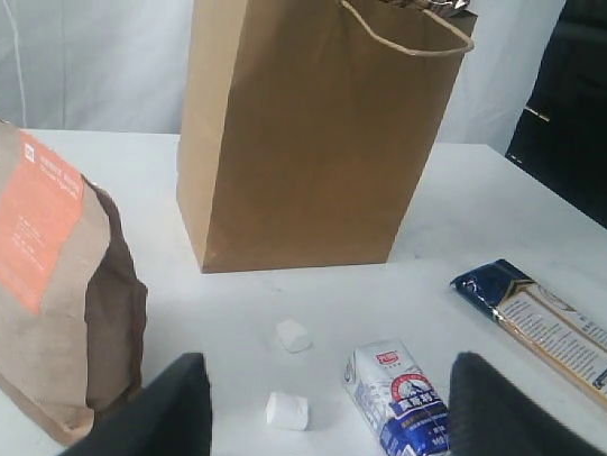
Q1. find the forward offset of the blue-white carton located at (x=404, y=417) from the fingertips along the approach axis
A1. 22 centimetres.

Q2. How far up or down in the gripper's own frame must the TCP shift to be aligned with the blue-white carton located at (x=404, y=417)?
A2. Down by 18 centimetres.

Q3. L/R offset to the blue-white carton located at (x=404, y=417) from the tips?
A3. Right by 5 centimetres.

